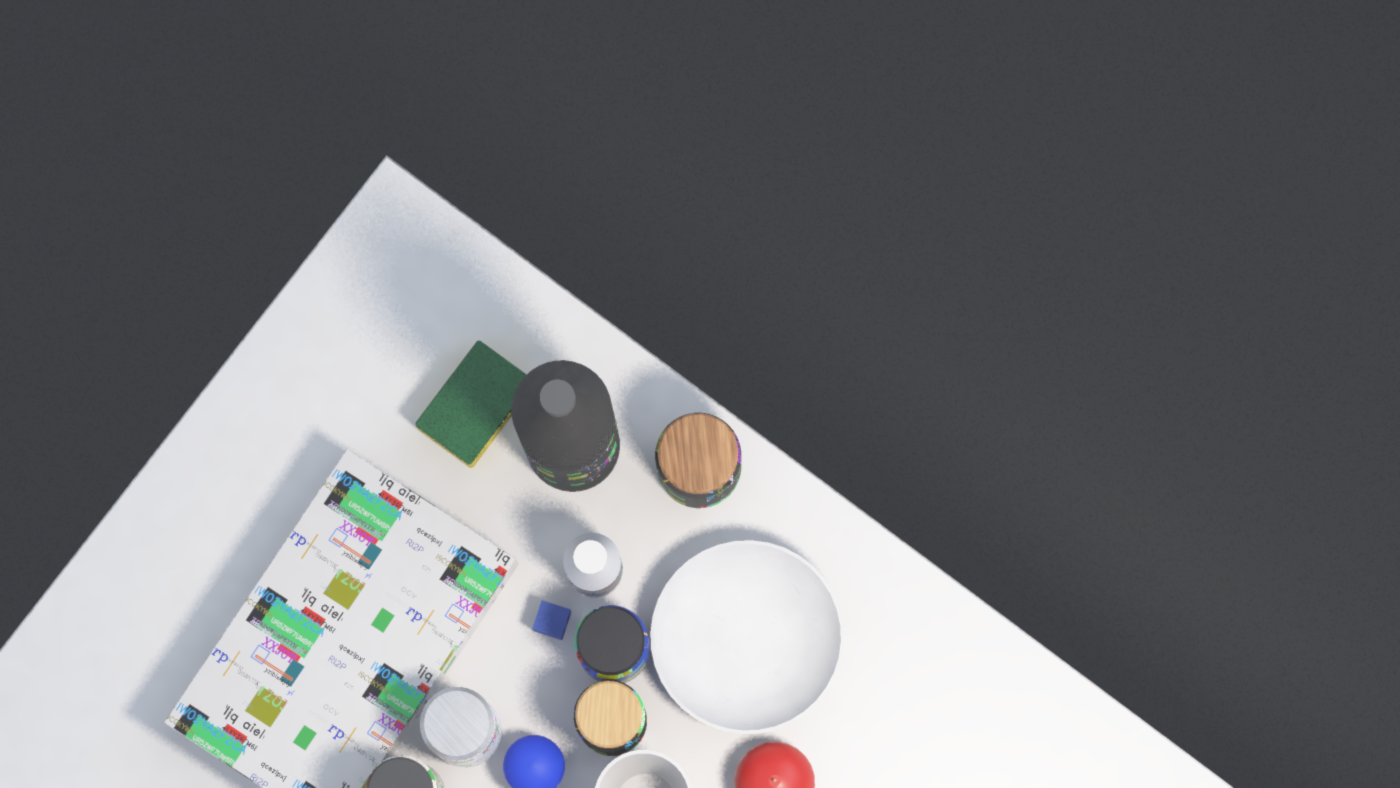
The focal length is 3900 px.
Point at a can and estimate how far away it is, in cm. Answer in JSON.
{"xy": [460, 727], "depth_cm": 347.6}
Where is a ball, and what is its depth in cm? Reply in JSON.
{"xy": [534, 763], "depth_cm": 353.5}
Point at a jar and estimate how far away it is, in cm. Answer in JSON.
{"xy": [698, 460], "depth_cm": 352.7}
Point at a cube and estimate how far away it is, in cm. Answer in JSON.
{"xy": [552, 620], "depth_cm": 358.3}
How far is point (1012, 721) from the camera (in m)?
3.593
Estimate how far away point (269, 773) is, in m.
3.541
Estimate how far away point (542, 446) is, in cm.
338.8
